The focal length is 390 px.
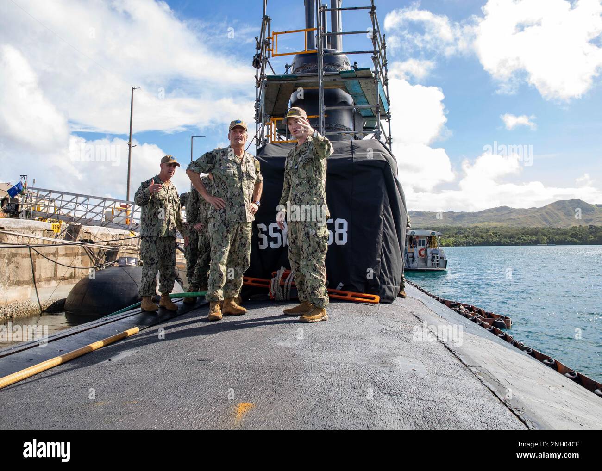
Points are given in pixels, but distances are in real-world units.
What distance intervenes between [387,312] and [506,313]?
16948mm

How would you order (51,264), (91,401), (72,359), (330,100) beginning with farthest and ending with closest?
(51,264), (330,100), (72,359), (91,401)

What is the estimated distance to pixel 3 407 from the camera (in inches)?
99.0

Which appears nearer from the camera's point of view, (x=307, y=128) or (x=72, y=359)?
(x=72, y=359)

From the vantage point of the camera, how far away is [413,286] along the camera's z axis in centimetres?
1227

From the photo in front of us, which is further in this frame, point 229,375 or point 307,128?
point 307,128

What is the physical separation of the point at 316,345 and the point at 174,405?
4.79 ft

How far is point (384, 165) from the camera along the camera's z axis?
564 centimetres

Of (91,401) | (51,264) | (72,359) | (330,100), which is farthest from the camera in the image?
(51,264)

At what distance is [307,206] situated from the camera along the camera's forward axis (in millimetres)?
4598

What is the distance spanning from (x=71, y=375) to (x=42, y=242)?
1434cm

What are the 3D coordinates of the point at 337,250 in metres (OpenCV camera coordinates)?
(0.53, 0.22, 5.61)

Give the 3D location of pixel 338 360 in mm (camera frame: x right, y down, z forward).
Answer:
(301, 998, 3066)

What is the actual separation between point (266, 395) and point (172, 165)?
4.09m

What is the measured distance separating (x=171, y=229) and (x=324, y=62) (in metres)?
7.41

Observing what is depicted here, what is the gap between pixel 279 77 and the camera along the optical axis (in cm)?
991

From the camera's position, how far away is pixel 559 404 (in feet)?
9.63

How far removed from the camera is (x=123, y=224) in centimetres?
2248

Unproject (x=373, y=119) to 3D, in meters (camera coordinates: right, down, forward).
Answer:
(2.45, -3.90, 12.95)

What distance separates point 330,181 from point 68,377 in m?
4.03

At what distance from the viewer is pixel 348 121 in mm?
11078

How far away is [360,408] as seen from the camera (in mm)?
2248

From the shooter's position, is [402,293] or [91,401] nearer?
[91,401]
